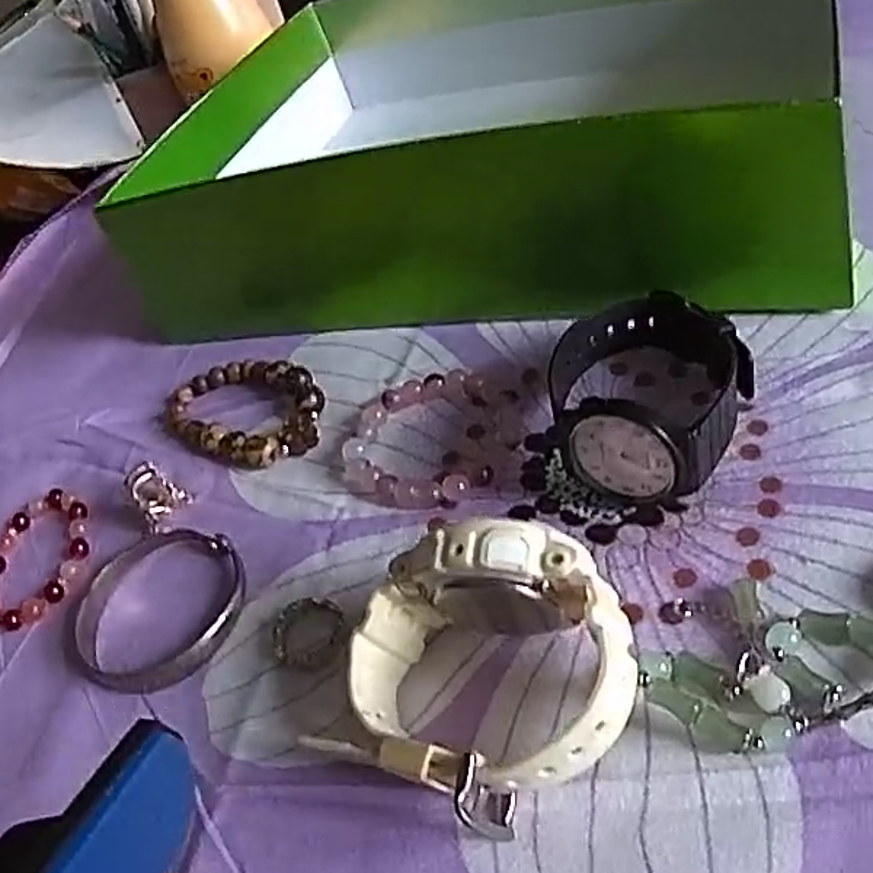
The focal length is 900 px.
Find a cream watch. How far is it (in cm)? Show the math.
Location: (475, 575)
Edge pixels: (434, 788), (564, 534)
Size in pixels = sqrt((564 - 434)^2 + (788 - 534)^2) = 285 px
Physical size ≈ 6.1 cm
Distance from the camera = focal length * physical size / size in pixels = 900 * 6.1 / 285 = 19.3 cm
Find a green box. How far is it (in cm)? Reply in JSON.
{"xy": [555, 128], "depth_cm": 24.2}
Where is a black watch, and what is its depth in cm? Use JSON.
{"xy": [611, 457], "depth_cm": 23.0}
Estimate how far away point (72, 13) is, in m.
0.508
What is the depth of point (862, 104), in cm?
36.2
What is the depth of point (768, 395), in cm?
25.6
